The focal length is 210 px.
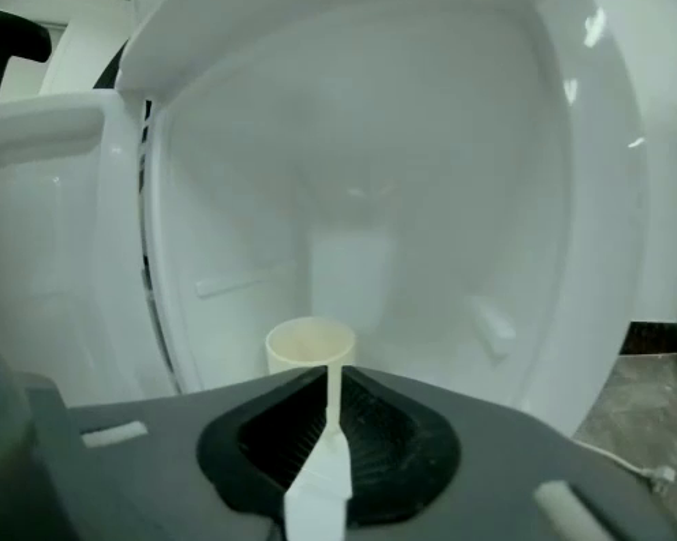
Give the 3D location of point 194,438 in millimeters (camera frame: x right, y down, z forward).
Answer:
(-39, 47, 40)

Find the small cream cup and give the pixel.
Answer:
(309, 342)

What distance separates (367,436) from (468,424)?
0.05 metres

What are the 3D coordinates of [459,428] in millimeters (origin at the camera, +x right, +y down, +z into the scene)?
(39, 51, 52)

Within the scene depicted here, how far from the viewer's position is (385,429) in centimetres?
7.0

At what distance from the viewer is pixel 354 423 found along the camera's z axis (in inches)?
3.49

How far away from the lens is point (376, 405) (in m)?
0.08

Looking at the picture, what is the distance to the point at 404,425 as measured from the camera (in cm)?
6.2

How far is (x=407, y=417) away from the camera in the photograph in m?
0.06

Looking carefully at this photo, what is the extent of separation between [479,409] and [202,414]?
0.314 feet

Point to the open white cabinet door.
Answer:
(21, 135)

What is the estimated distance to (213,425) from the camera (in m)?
0.05

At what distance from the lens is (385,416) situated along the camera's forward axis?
7.1cm

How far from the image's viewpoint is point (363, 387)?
0.08m
